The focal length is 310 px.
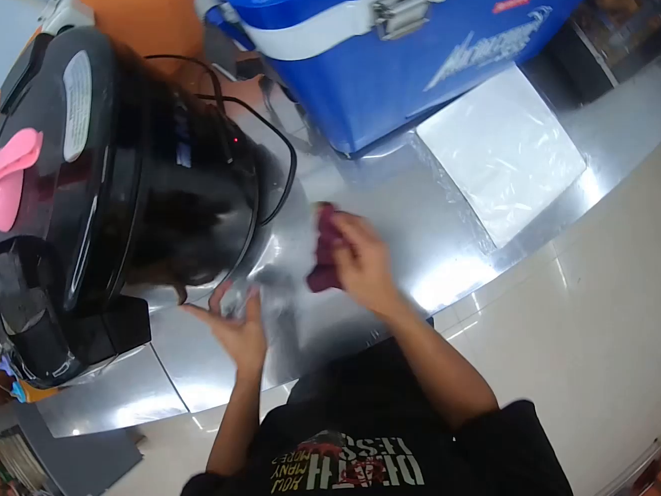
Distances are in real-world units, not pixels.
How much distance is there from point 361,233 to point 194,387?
548mm

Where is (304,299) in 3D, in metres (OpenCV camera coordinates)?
(-0.047, 0.094, 0.562)

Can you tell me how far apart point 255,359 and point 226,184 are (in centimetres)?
29.5

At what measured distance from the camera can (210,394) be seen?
60.9 cm

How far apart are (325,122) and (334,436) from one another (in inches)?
18.76

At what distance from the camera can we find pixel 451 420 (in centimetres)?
34.8

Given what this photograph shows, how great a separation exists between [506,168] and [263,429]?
64.0 cm

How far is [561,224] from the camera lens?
0.447m

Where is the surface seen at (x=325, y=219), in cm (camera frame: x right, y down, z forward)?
(-0.6, -3.8, 41.2)

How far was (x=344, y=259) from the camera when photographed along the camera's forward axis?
0.391 meters

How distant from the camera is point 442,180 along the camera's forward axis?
1.538ft

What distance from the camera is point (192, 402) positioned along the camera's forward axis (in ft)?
2.010

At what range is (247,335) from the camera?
403 millimetres

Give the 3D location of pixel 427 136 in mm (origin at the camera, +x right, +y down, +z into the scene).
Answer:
(159, -181, 463)

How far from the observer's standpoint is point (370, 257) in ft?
1.276

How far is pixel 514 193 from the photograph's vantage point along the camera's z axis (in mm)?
456
